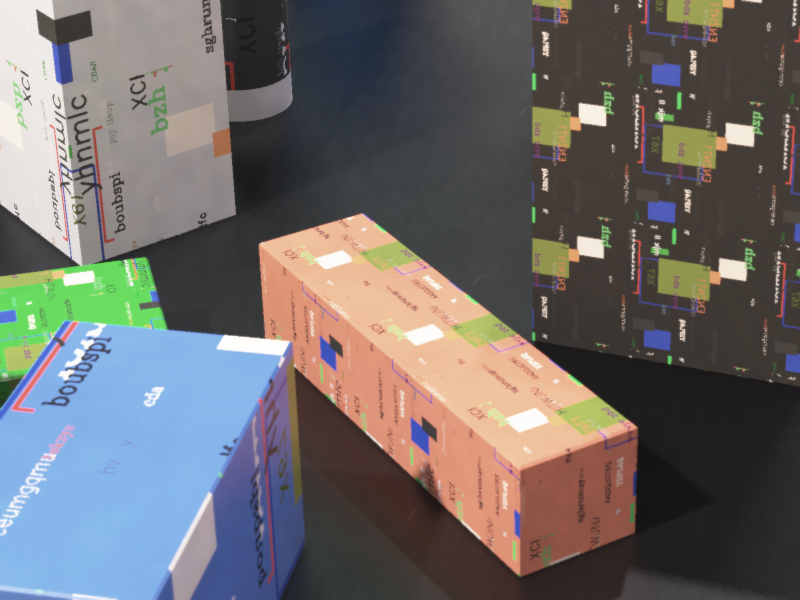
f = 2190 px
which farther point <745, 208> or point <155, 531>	Point <745, 208>
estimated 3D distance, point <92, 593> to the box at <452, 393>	17.4cm
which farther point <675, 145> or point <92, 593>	Point <675, 145>
